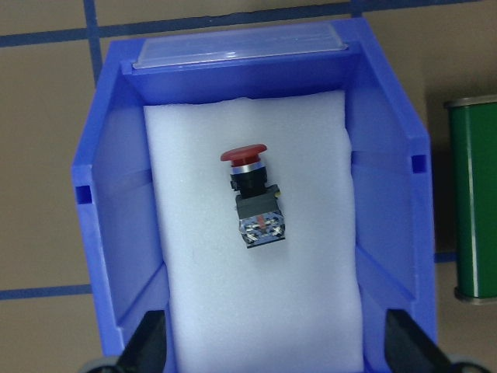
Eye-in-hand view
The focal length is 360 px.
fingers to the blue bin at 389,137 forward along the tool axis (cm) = 7.5
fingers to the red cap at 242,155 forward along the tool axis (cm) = 12.0
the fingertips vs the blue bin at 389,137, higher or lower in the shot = lower
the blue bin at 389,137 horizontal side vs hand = right
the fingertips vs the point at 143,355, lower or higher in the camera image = higher
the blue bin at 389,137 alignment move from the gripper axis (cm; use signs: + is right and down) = [7.4, -8.1]
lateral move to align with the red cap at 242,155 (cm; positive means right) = -1.9
